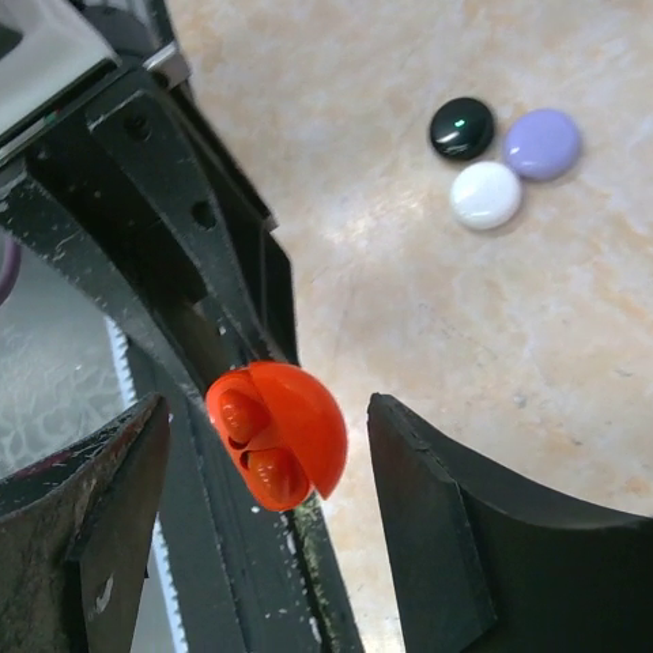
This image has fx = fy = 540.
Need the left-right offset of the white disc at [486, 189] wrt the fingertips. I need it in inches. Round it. right 6in
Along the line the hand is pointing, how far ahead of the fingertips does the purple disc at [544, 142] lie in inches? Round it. 10in
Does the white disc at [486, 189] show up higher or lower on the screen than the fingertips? higher
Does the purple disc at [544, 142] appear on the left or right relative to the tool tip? right
